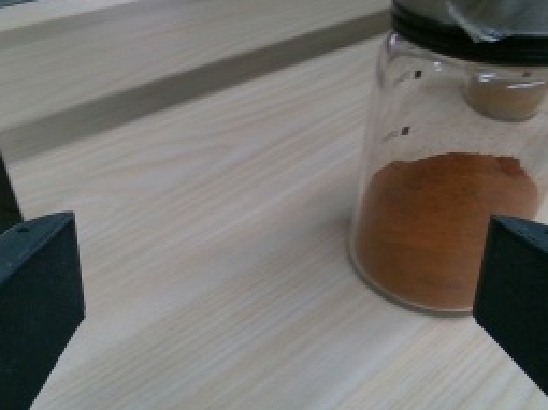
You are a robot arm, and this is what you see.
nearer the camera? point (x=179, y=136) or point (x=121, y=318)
point (x=121, y=318)
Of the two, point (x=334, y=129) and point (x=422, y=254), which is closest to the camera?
point (x=422, y=254)
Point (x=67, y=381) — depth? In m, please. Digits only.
0.14
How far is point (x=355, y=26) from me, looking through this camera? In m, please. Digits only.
0.41
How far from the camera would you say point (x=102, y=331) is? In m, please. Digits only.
0.15
